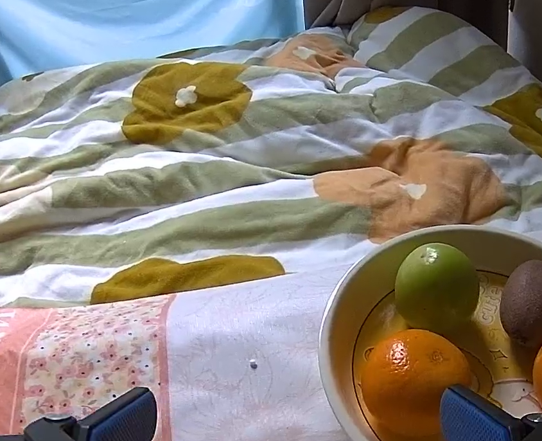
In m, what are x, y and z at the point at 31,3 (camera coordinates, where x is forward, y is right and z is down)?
(1.211, -0.720, -0.672)

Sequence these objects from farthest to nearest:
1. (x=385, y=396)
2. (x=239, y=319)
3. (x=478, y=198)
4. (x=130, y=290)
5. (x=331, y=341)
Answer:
(x=478, y=198) → (x=130, y=290) → (x=239, y=319) → (x=331, y=341) → (x=385, y=396)

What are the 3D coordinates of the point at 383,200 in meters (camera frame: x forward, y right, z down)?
(0.658, 0.156, -0.029)

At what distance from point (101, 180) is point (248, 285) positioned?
480mm

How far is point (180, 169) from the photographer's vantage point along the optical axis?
30.07 inches

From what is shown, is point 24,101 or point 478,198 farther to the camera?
point 24,101

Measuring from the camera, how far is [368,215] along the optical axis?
0.639m

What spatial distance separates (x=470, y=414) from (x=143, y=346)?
0.797ft

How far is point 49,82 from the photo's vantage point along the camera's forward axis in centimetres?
105.9

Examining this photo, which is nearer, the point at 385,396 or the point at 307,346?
the point at 385,396

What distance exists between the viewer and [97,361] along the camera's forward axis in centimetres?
30.1

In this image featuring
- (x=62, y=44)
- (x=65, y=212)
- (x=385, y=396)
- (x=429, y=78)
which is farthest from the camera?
(x=62, y=44)

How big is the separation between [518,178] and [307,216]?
0.346 metres

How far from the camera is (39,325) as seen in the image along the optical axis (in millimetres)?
353

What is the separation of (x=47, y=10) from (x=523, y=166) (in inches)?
52.12

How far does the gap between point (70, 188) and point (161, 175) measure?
6.17 inches

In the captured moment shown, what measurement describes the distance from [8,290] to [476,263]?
63.8 cm

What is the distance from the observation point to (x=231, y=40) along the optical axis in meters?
1.399

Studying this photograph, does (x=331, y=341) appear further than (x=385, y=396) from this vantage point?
Yes

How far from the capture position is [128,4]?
50.47 inches

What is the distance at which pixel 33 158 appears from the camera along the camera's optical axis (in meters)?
0.857

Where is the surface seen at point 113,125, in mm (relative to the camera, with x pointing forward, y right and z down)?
(900, -310, -192)

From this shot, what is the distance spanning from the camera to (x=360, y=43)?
1.124 metres
